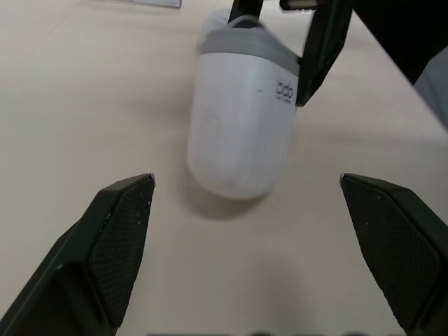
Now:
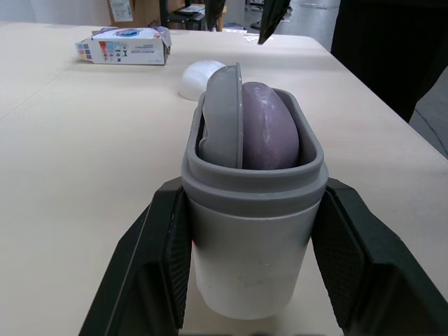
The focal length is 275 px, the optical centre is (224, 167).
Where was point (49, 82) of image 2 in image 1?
[59, 20]
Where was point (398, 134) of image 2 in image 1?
[409, 108]
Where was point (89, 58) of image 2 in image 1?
out of view
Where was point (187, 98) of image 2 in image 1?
hidden
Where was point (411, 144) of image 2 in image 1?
[420, 120]
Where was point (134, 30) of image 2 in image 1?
out of view
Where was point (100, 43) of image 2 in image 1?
out of view
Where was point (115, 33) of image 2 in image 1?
out of view
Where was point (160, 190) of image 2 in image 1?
on the gripper
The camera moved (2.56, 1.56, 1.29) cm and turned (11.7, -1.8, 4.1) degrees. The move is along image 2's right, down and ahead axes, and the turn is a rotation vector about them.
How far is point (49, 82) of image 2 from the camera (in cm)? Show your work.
Match in image 1: (59, 20)
Lens distortion: small
With the camera's turn undone = (59, 20) rotated by (-11.7, 1.8, -4.1) degrees = (75, 98)
Parallax in x = 75 − 49 = 26 px
Pixels from centre = 75 − 224 = -149 px
Depth = (focal length × move right − pixels from centre × move ahead) ÷ parallax = (275 × 2.56 − (-149) × 1.29) ÷ 26 = (704 − (-192.21)) ÷ 26 = 896.21 ÷ 26 = 34.5 cm
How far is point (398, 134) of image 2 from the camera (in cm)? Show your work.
Match in image 1: (409, 108)
Lens distortion: small
With the camera's turn undone = (409, 108) rotated by (-11.7, 1.8, -4.1) degrees = (414, 151)
Parallax in y = 151 − 134 = 17 px
Pixels from centre = 151 − 167 = -16 px
Depth = (focal length × move down − pixels from centre × move ahead) ÷ parallax = (275 × 1.56 − (-16) × 1.29) ÷ 17 = (429 − (-20.64)) ÷ 17 = 449.64 ÷ 17 = 26.4 cm
